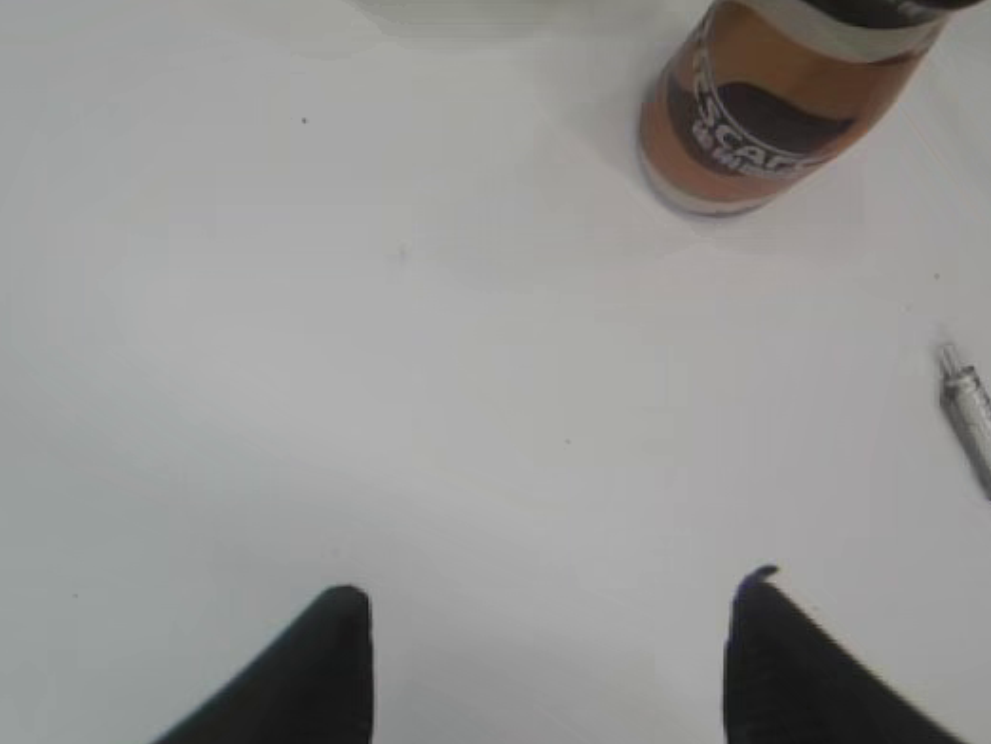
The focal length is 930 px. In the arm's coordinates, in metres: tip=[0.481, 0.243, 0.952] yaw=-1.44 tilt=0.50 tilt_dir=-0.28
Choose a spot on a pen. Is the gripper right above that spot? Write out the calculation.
Pen: pixel (965, 399)
Where the gripper would land: (417, 551)
Error right in the picture ≈ 0.196 m
Error up in the picture ≈ 0.055 m
Picture right, in the arm's axes = (cos(yaw), sin(yaw)) = (cos(-1.44), sin(-1.44)) = (0.130, -0.991)
Picture up, in the arm's axes = (-sin(yaw), cos(yaw)) = (0.991, 0.130)
Move = error right × picture right + error up × picture up = 0.196 × (0.130, -0.991) + 0.055 × (0.991, 0.130) = (0.080, -0.187) m
Target = tip + move = (0.481, 0.243) + (0.080, -0.187) = (0.561, 0.056) m
Length of the move = √(0.080² + (-0.187)²) = 0.203 m
Lined up (within 0.02 m)? 0.203 ≥ 0.02, so no
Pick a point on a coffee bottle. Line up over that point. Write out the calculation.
Coffee bottle: pixel (788, 67)
Where the gripper would land: (417, 551)
Error right in the picture ≈ 0.084 m
Error up in the picture ≈ 0.129 m
Picture right, in the arm's axes = (cos(yaw), sin(yaw)) = (cos(-1.44), sin(-1.44)) = (0.130, -0.991)
Picture up, in the arm's axes = (-sin(yaw), cos(yaw)) = (0.991, 0.130)
Move = error right × picture right + error up × picture up = 0.084 × (0.130, -0.991) + 0.129 × (0.991, 0.130) = (0.139, -0.066) m
Target = tip + move = (0.481, 0.243) + (0.139, -0.066) = (0.620, 0.177) m
Length of the move = √(0.139² + (-0.066)²) = 0.154 m
Lined up already (within 0.02 m)? 0.154 ≥ 0.02, so no
